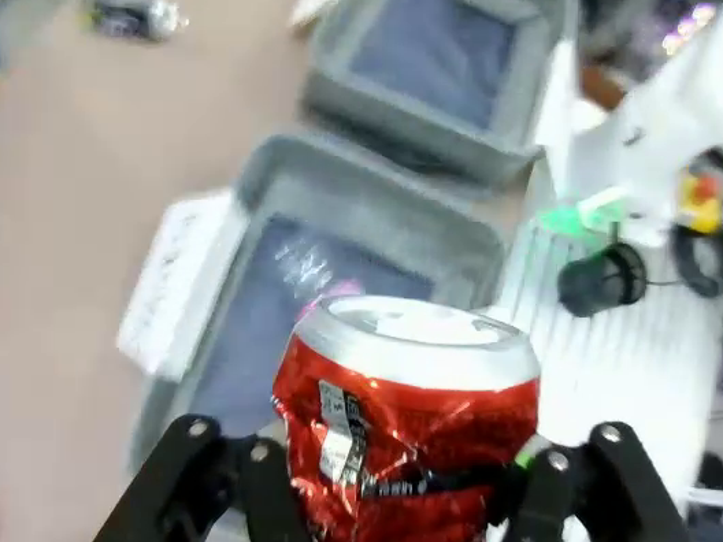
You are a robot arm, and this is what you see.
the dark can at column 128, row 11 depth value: 444 millimeters
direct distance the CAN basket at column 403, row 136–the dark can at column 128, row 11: 330 millimeters
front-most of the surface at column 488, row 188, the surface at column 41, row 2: the surface at column 488, row 188
